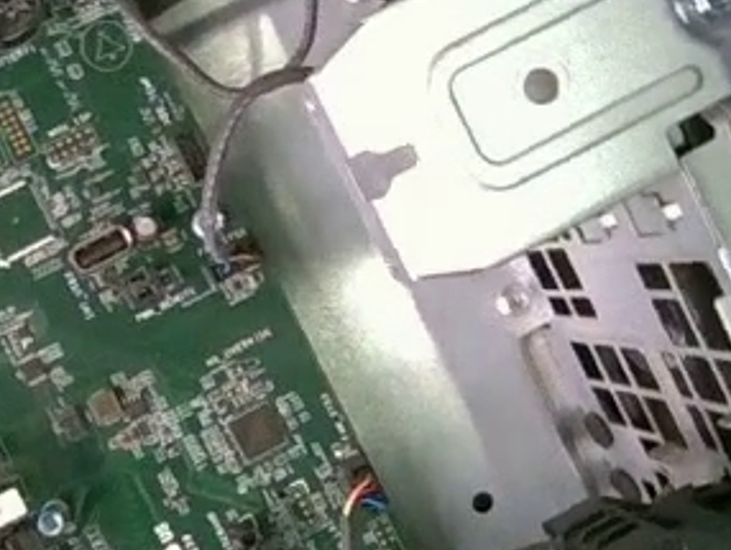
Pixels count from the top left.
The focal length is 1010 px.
Query: Let me know the depth of the point at (134,292).
Result: 24.1 centimeters
Query: What is the distance between the camera and the perforated silver metal bracket at (550,98)?
Result: 18.5 centimeters
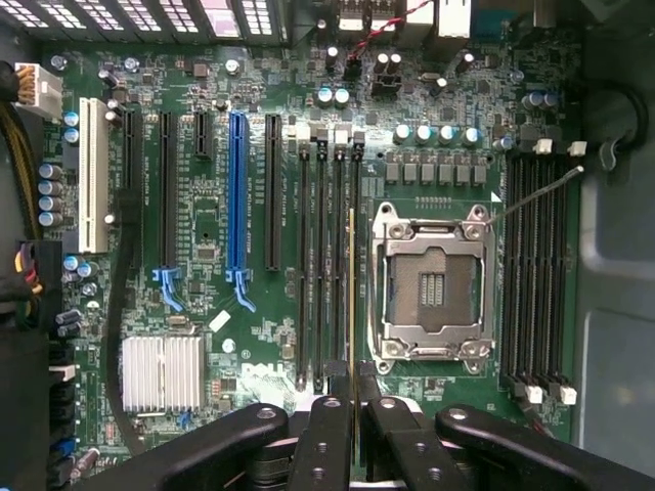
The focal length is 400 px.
Query: Let me know the depth of the point at (541,78).
Result: 24.5 centimeters
Query: What is the distance between the camera and the empty CPU socket at (431,286)?
Result: 24.4 centimeters
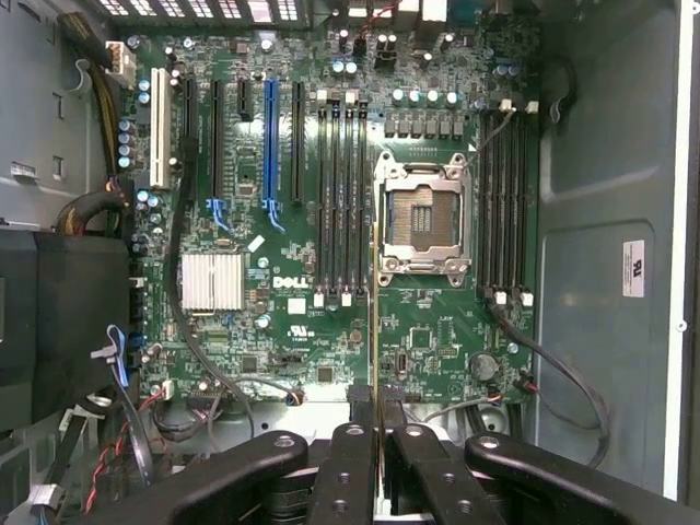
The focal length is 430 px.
Query: Let me know the depth of the silver processor socket at (421,213).
Result: 33.2 centimeters
Query: What is the distance between the camera and the point at (340,241)?
Result: 33.1 centimeters
